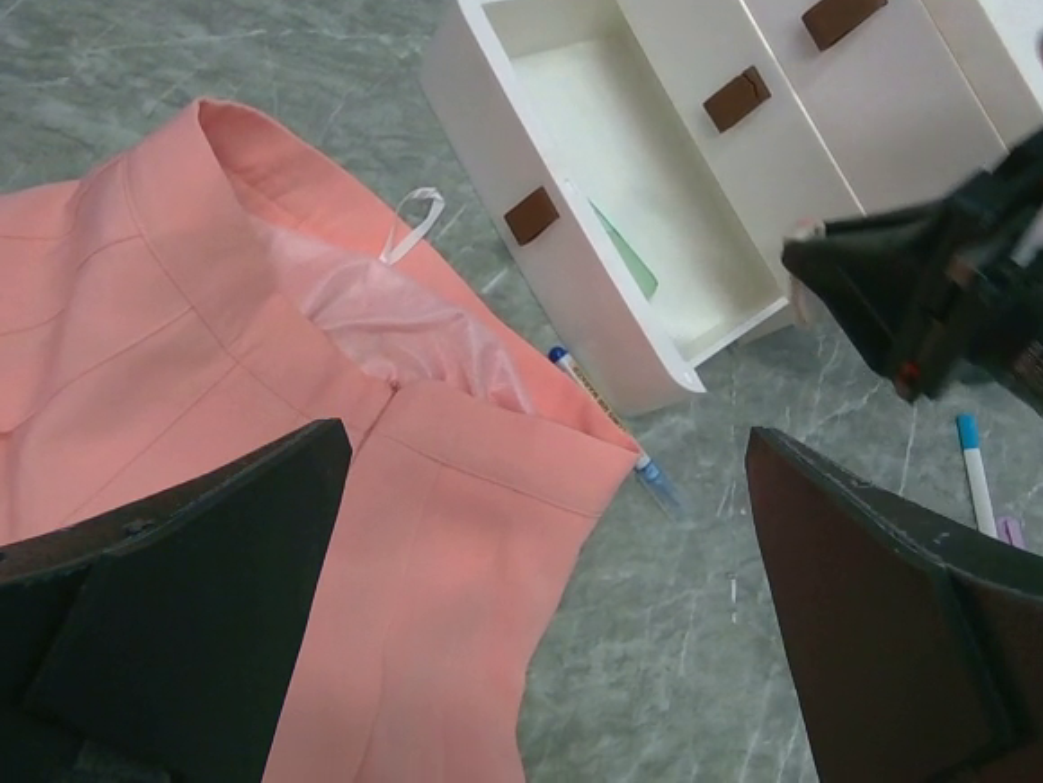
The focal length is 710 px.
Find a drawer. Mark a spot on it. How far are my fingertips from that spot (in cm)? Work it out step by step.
Where the fingertips would meet: pixel (544, 439), depth ≈ 14.9 cm
Drawer: pixel (892, 107), depth ≈ 34.7 cm
Ahead = object depth - fingertip depth = 34.7 - 14.9 = 19.8 cm
Right of the fingertips ≈ 16.5 cm
Down from the fingertips ≈ -14.1 cm
Straight-line distance = √(ahead² + right² + down²) = √(19.8² + 16.5² + (-14.1)²) = 29.4 cm
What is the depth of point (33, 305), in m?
0.31
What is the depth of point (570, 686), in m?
0.39
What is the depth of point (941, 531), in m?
0.09
